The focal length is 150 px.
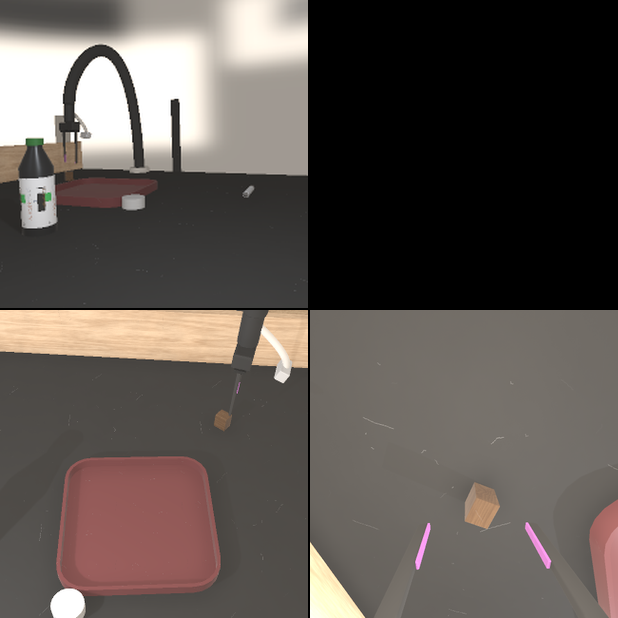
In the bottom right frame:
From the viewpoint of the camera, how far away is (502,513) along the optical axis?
18.7 centimetres

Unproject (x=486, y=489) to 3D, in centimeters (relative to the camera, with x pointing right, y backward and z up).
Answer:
(2.4, -16.7, -2.9)

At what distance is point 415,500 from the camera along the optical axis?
0.599ft

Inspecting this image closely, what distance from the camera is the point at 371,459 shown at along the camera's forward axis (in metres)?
0.167

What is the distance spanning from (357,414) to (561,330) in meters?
0.197

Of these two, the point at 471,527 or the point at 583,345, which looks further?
the point at 471,527

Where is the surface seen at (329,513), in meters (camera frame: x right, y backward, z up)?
(-0.168, -0.190, -0.062)

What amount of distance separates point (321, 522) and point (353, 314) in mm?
228

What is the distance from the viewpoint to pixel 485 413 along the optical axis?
0.494 feet

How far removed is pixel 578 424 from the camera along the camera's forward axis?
6.01 inches

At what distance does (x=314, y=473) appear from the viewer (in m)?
0.173

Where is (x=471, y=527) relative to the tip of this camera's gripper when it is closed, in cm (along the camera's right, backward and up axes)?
(-0.1, -8.2, -3.5)

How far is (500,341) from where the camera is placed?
132mm

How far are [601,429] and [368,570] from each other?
1.105 feet

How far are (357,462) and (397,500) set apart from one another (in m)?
0.060

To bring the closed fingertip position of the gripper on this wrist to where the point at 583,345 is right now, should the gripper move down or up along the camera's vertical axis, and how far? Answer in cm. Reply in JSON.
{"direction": "up", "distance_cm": 14.5}

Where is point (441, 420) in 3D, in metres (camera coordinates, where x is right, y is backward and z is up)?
(-0.022, -0.153, 0.042)

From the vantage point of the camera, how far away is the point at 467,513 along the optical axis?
15.1cm

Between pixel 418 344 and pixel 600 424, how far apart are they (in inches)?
7.30

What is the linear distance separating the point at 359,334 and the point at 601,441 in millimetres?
245

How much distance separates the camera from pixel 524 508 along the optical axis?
184mm
